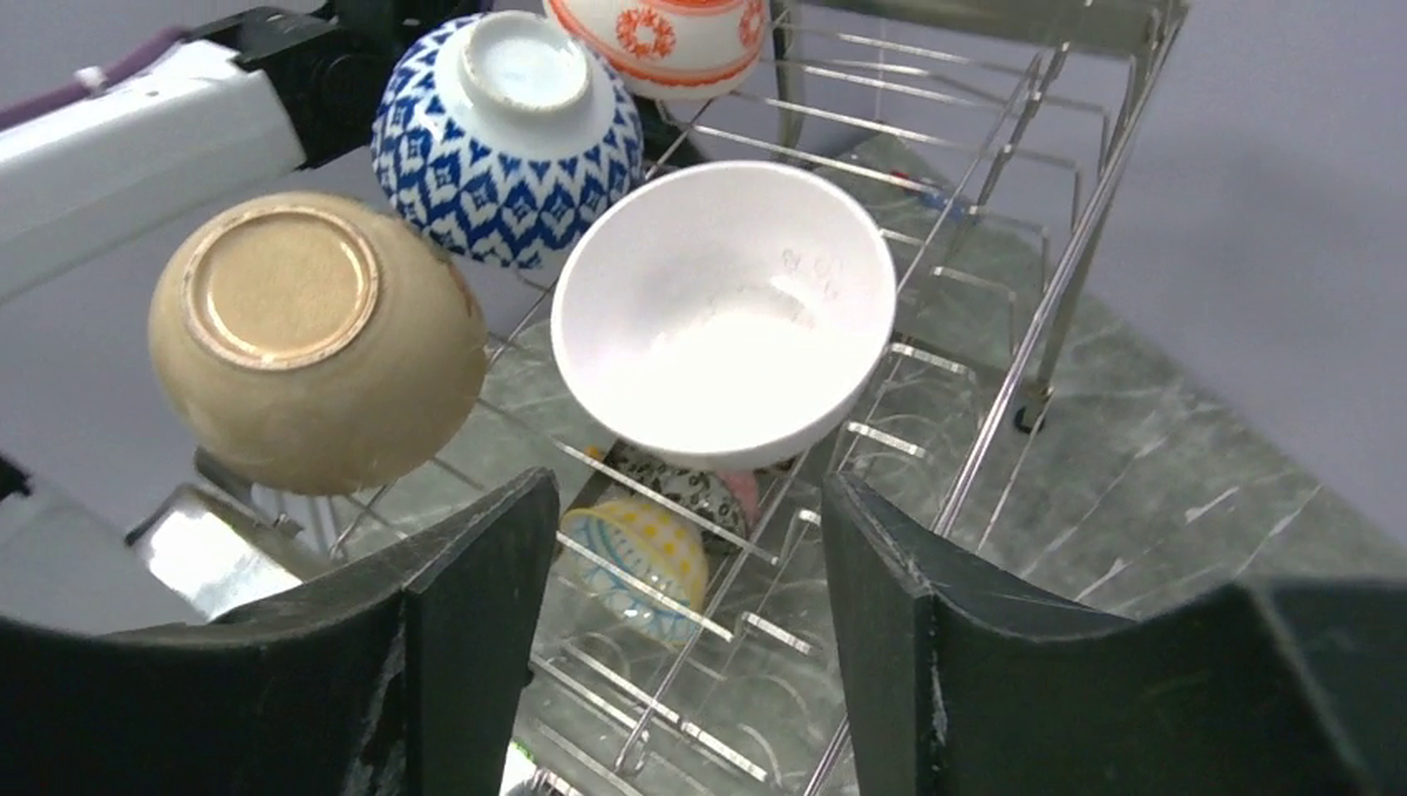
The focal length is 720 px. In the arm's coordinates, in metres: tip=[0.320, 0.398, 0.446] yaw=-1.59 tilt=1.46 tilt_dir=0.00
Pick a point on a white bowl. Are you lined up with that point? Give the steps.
White bowl: pixel (725, 299)
Where the gripper would land if lowered straight down: (827, 756)
Offset right in the picture ~ -0.003 m
Offset up in the picture ~ 0.105 m
Picture right, in the arm's axes = (cos(yaw), sin(yaw)) = (cos(-1.59), sin(-1.59)) = (-0.019, -1.000)
Picture up, in the arm's axes = (-sin(yaw), cos(yaw)) = (1.000, -0.019)
Move = offset right * picture right + offset up * picture up = -0.003 * (-0.019, -1.000) + 0.105 * (1.000, -0.019) = (0.105, 0.001) m
New position = tip + move = (0.320, 0.398) + (0.105, 0.001) = (0.425, 0.399) m
Length of the move = sqrt(0.105**2 + 0.001**2) = 0.105 m
Lined up (within 0.02 m)? 0.105 >= 0.02, so no
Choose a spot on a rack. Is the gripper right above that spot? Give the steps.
Rack: pixel (705, 713)
Where the gripper would land if lowered straight down: (827, 756)
Offset right in the picture ~ -0.087 m
Offset up in the picture ~ 0.030 m
Picture right, in the arm's axes = (cos(yaw), sin(yaw)) = (cos(-1.59), sin(-1.59)) = (-0.019, -1.000)
Picture up, in the arm's axes = (-sin(yaw), cos(yaw)) = (1.000, -0.019)
Move = offset right * picture right + offset up * picture up = -0.087 * (-0.019, -1.000) + 0.030 * (1.000, -0.019) = (0.032, 0.086) m
New position = tip + move = (0.320, 0.398) + (0.032, 0.086) = (0.352, 0.484) m
Length of the move = sqrt(0.032**2 + 0.086**2) = 0.092 m
Lined up (within 0.02 m)? 0.092 >= 0.02, so no
